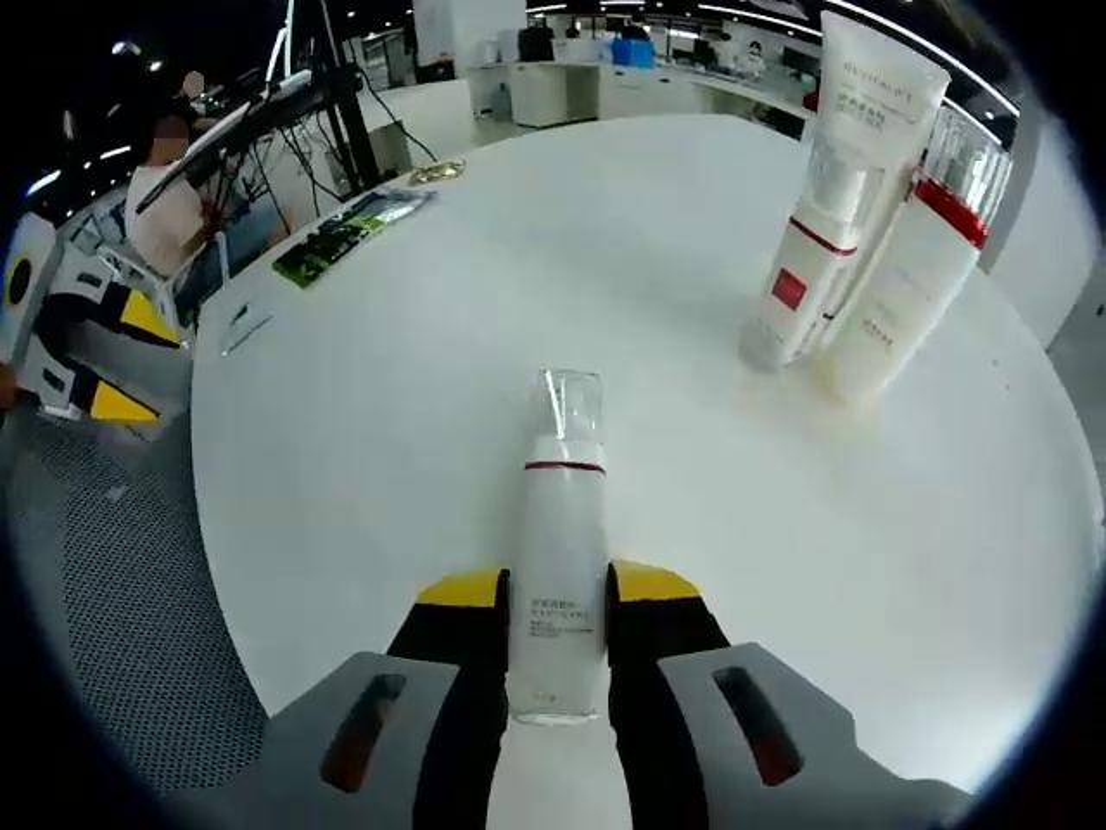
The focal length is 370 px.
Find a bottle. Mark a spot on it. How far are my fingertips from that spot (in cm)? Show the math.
Where the fingertips would meet: pixel (586, 557), depth ~ 12.8 cm
Bottle: pixel (559, 574), depth ~ 9.7 cm
Forward = object depth - fingertip depth = 9.7 - 12.8 = -3.1 cm
Right of the fingertips ~ -1.0 cm
Down from the fingertips ~ -0.8 cm
Straight-line distance = sqrt(forward**2 + right**2 + down**2) = sqrt((-3.1)**2 + (-1.0)**2 + (-0.8)**2) = 3.4 cm
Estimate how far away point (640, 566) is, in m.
0.105
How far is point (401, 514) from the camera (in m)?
0.139
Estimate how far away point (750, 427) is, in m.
0.154
